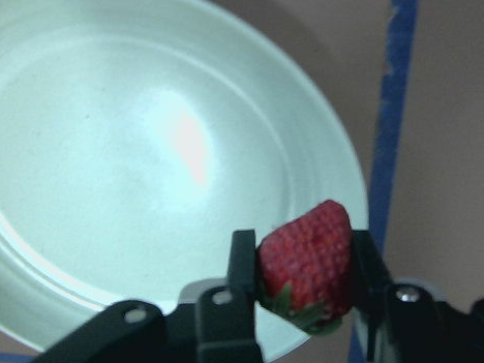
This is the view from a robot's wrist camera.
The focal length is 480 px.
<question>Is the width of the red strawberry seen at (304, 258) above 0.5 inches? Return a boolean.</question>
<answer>True</answer>
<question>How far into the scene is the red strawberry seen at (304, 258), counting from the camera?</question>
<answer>About 5.3 inches.</answer>
